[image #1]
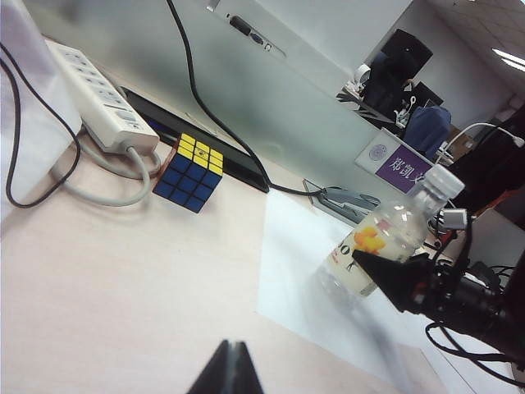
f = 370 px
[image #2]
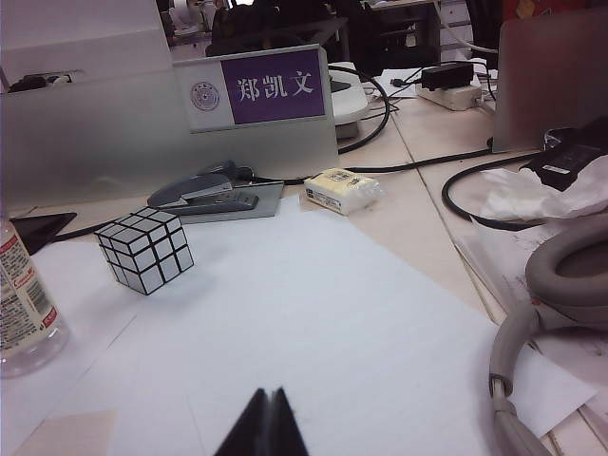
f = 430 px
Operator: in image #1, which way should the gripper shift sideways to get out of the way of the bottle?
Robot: left
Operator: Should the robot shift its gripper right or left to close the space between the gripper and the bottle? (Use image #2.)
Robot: left
